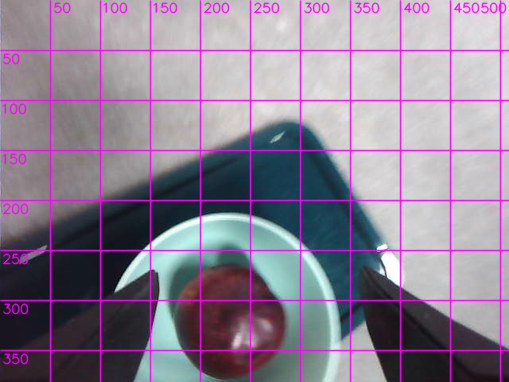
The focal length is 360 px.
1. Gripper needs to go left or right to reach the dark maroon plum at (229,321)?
left
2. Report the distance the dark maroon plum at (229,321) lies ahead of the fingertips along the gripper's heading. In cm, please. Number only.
4.9
